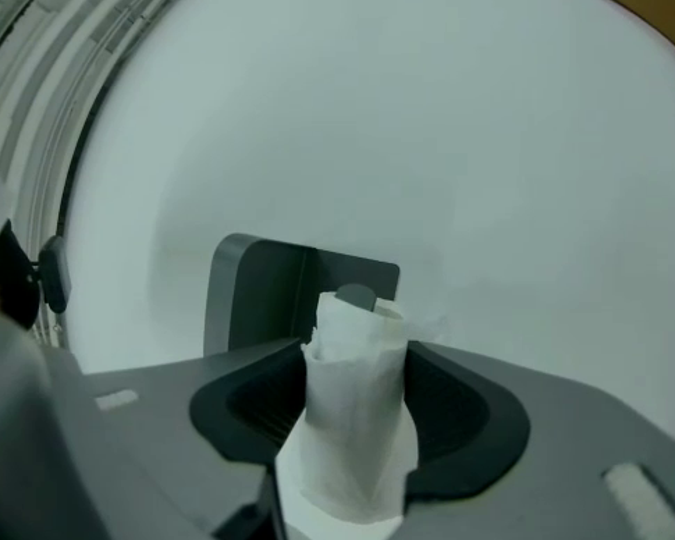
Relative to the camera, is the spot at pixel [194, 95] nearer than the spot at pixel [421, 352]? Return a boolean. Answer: False
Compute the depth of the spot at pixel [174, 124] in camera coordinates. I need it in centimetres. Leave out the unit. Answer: 27.4
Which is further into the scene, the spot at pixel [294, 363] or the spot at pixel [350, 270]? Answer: spot at pixel [350, 270]
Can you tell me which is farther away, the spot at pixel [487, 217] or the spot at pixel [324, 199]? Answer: spot at pixel [324, 199]
